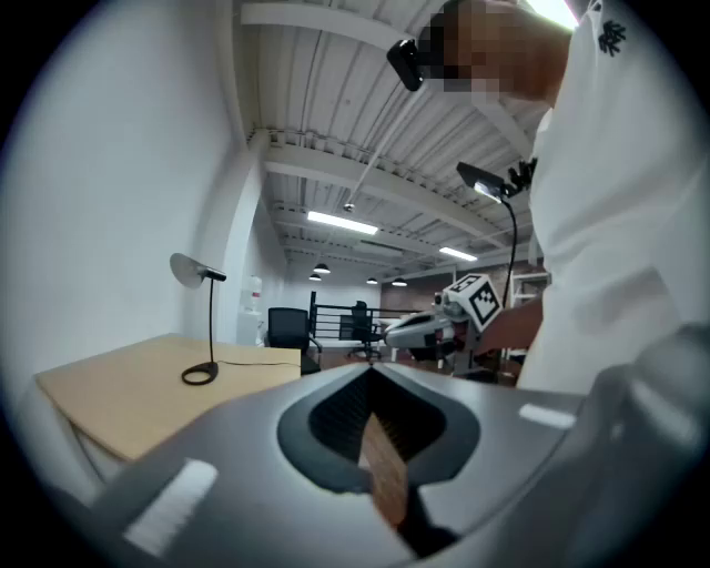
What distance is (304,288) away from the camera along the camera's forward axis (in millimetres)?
4418

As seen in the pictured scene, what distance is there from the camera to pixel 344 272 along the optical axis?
473.1cm

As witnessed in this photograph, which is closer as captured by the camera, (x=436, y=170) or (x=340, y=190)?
(x=436, y=170)

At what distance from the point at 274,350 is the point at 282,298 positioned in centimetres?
354.9

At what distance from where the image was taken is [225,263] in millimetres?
1227

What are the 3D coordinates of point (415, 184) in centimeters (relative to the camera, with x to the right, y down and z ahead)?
(83.4, -142.8, 215.0)

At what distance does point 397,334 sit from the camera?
25.6cm

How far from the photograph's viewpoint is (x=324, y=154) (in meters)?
1.726

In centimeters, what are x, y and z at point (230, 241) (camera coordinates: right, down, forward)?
(-112.4, -37.2, 124.9)

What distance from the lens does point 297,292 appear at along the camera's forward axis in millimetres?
4358

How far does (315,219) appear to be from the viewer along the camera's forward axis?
7.998 feet

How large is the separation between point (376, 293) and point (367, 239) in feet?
5.642

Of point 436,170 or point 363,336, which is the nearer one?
point 436,170

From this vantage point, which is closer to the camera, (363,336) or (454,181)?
(454,181)

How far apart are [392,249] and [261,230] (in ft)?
10.390

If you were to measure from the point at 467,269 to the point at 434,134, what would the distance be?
3911 mm

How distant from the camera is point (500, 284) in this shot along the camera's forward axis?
11.234ft

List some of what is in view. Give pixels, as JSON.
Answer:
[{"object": "lamp", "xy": [202, 375]}]
